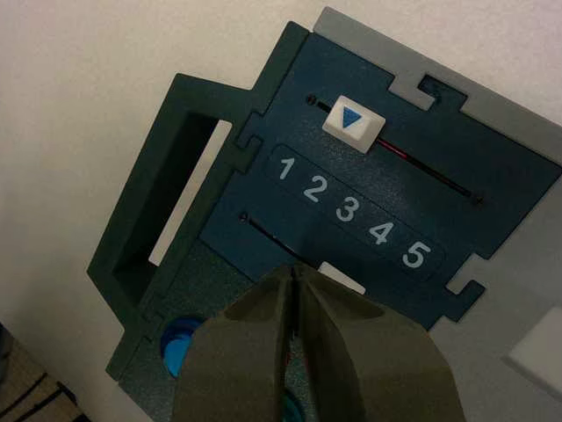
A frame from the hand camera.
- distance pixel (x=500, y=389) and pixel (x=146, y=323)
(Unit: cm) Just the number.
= 15.4
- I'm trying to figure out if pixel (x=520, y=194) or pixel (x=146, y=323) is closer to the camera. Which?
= pixel (x=520, y=194)
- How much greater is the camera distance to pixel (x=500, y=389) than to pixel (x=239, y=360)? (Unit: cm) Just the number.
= 5.8
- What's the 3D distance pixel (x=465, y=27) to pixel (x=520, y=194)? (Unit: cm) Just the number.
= 11.9
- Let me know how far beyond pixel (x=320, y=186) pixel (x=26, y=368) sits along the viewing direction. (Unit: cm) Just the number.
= 152.1
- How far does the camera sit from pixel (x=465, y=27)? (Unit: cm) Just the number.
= 19.8
